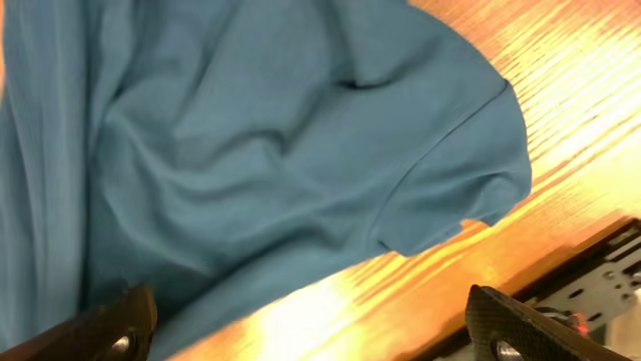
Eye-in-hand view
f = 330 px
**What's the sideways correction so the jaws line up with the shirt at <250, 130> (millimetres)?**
Looks like 61 mm left.

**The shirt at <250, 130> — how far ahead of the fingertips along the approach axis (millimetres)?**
209 mm.

